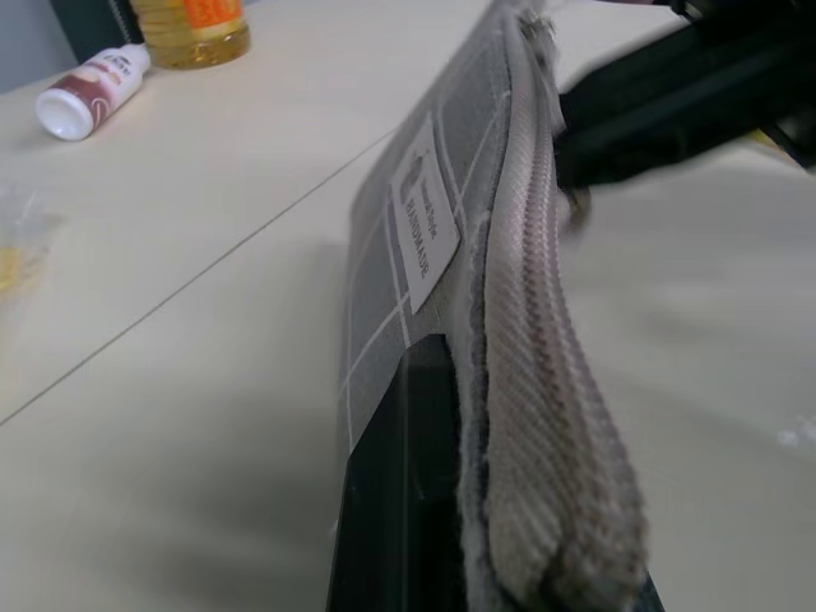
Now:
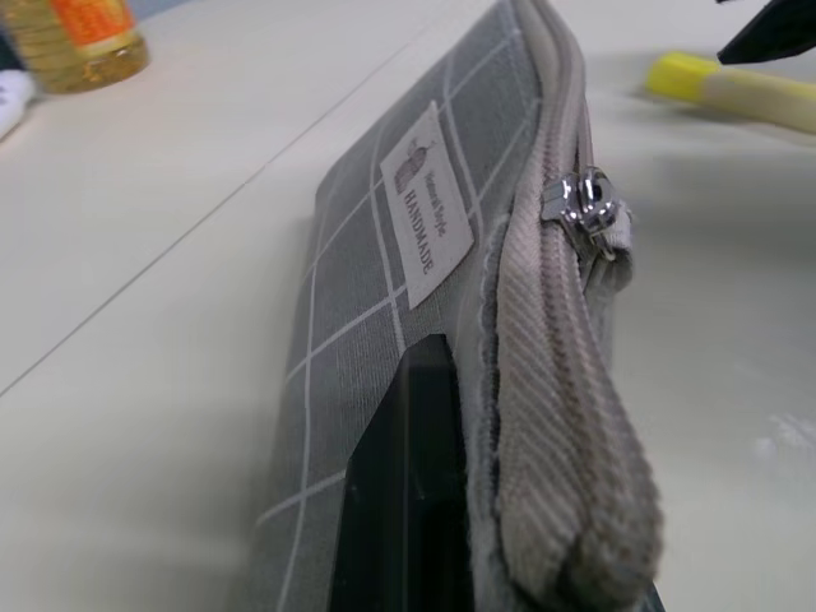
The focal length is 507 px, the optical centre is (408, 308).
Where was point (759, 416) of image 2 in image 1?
[787, 416]
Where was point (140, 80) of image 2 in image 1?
[241, 64]
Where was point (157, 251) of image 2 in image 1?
[264, 219]
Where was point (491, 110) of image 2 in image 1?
moved
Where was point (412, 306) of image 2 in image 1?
moved
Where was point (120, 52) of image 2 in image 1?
[227, 37]
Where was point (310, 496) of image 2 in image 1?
hidden
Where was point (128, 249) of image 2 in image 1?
[238, 214]
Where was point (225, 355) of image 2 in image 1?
[328, 312]
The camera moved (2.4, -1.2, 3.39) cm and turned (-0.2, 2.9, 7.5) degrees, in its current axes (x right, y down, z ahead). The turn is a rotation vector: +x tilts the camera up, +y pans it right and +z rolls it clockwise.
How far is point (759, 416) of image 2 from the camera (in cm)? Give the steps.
In image 1: (787, 416)
Lens distortion: small
Corrected for the turn = (787, 416) rotated by (0.2, -2.9, -7.5) degrees = (758, 363)
Shift in y = 363 − 416 = -53 px
Pixels from centre = 363 − 308 = 55 px
Depth = (focal length × move down − pixels from centre × move ahead) ÷ shift = (507 × (-1.2) − 55 × 3.39) ÷ (-53) = (-608.4 − 186.45) ÷ (-53) = -794.85 ÷ (-53) = 15.0 cm
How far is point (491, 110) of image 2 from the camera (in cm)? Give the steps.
In image 1: it moved, so can't triangulate
Estimated depth ≈ 12.0 cm
